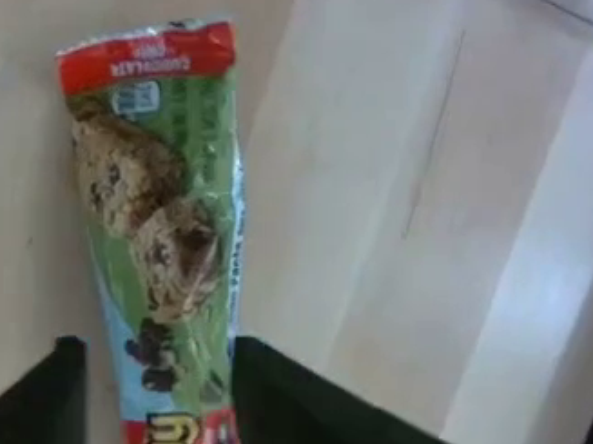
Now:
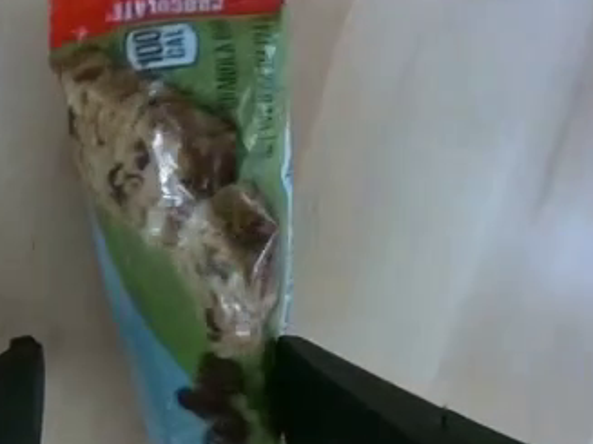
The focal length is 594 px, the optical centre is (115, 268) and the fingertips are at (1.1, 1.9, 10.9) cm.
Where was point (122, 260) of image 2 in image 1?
[98, 249]
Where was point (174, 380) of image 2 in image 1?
[126, 337]
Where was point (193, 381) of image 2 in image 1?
[136, 337]
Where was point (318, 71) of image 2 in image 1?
[247, 124]
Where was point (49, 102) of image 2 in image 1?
[54, 133]
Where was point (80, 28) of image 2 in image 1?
[88, 81]
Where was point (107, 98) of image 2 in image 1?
[96, 133]
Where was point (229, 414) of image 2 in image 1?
[161, 364]
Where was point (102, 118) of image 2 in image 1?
[91, 147]
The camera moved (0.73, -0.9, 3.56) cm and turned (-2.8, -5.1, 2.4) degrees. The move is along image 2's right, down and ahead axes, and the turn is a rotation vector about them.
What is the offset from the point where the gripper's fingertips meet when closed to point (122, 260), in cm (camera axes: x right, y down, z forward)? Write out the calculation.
Match in image 1: (98, 249)
Lens distortion: small
Without the rotation = (98, 249) rotated by (2.8, 5.1, -2.4) degrees = (150, 219)
Shift in y = 219 − 260 = -41 px
Pixels from centre = 219 − 268 = -49 px
Depth = (focal length × move down − pixels from centre × move ahead) / shift = (594 × (-0.9) − (-49) × 3.56) / (-41) = (-534.6 − (-174.44)) / (-41) = -360.16 / (-41) = 8.8 cm
Right of the camera = (x − centre x) × depth / focal length = (122 − 115) × 8.8 / 594 = 0.1 cm
Down from the camera = (y − centre y) × depth / focal length = (260 − 268) × 8.8 / 594 = -0.1 cm
Offset = (right, down, depth) − fingertips = (0.1, -0.1, 8.8) − (1.1, 1.9, 10.9) = (-1.0, -2.0, -2.1) cm
Between the fingers? no
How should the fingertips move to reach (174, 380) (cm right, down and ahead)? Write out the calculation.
Match in image 1: (126, 337)
Lens distortion: small
Without the rotation = (126, 337) rotated by (2.8, 5.1, -2.4) degrees = (181, 306)
Shift in y = 306 − 380 = -74 px
Pixels from centre = 306 − 268 = 38 px
Depth = (focal length × move down − pixels from centre × move ahead) / shift = (594 × (-0.9) − 38 × 3.56) / (-74) = (-534.6 − 135.28) / (-74) = -669.88 / (-74) = 9.1 cm
Right of the camera = (x − centre x) × depth / focal length = (174 − 115) × 9.1 / 594 = 0.9 cm
Down from the camera = (y − centre y) × depth / focal length = (380 − 268) × 9.1 / 594 = 1.7 cm
Offset = (right, down, depth) − fingertips = (0.9, 1.7, 9.1) − (1.1, 1.9, 10.9) = (-0.2, -0.2, -1.8) cm
Between the fingers? yes
